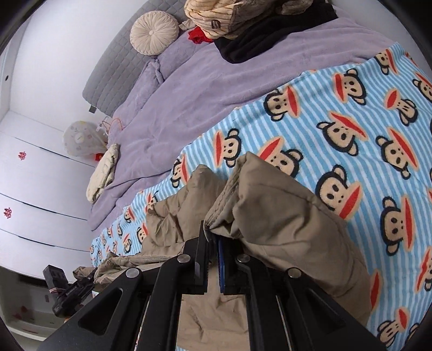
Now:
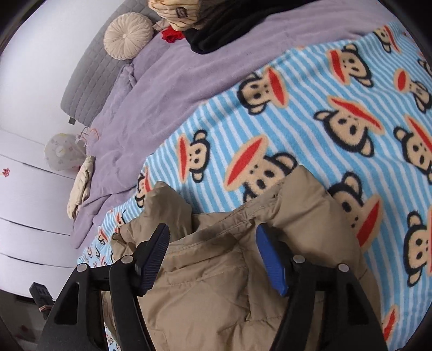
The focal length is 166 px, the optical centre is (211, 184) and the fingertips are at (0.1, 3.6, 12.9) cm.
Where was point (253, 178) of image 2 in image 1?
[273, 164]
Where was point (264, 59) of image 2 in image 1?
[284, 78]
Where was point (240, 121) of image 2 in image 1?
[265, 124]
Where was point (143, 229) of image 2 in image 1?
[183, 201]
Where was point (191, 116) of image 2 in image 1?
[227, 117]
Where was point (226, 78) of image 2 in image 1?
[254, 89]
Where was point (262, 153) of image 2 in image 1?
[279, 148]
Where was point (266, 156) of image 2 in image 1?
[282, 151]
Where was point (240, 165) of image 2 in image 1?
[264, 155]
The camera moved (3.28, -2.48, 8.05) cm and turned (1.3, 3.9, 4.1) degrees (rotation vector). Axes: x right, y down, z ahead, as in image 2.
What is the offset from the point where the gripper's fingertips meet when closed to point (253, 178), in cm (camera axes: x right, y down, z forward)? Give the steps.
Same point in image 1: (273, 164)
Lens distortion: small
Corrected for the turn = (273, 164) rotated by (-1.3, -3.9, -4.1) degrees = (259, 164)
Shift in y = 164 - 178 = -14 px
Pixels from centre = 164 - 184 = -20 px
Depth = (focal length * move down - pixels from centre * move ahead) / shift = (166 * (-2.48) - (-20) * 8.05) / (-14) = (-411.68 - (-161)) / (-14) = -250.68 / (-14) = 17.9 cm
Right of the camera = (x - centre x) * depth / focal length = (253 - 211) * 17.9 / 166 = 4.5 cm
Down from the camera = (y - centre y) * depth / focal length = (178 - 184) * 17.9 / 166 = -0.6 cm
Offset = (right, down, depth) - fingertips = (4.5, -0.6, 17.9) - (0.1, 3.6, 12.9) = (4.4, -4.2, 5.0) cm
Between the fingers? no
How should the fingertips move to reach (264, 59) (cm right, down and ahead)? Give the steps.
Same point in image 1: (284, 78)
Lens distortion: significant, but it mostly cancels in the depth
Corrected for the turn = (284, 78) rotated by (-1.3, -3.9, -4.1) degrees = (263, 81)
Shift in y = 81 - 59 = 22 px
Pixels from centre = 81 - 184 = -103 px
Depth = (focal length * move down - pixels from centre * move ahead) / shift = (166 * (-2.48) - (-103) * 8.05) / 22 = (-411.68 - (-829.15)) / 22 = 417.47 / 22 = 19.0 cm
Right of the camera ~ 8.0 cm
Down from the camera ~ -19.0 cm
Offset = (right, down, depth) - fingertips = (8.0, -19.0, 19.0) - (0.1, 3.6, 12.9) = (7.9, -22.6, 6.1) cm
Between the fingers? no
